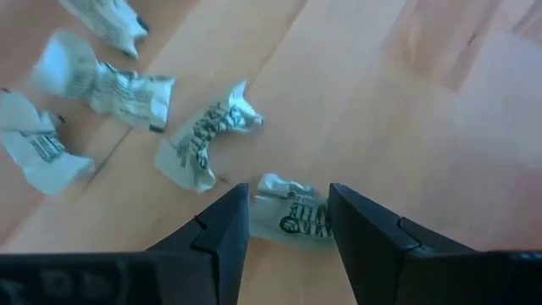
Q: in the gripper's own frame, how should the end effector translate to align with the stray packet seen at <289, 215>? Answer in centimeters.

left 0.3; down 0.3

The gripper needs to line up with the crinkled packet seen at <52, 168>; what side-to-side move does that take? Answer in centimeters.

left 9.1

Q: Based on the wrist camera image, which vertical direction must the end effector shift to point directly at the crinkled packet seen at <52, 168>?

up

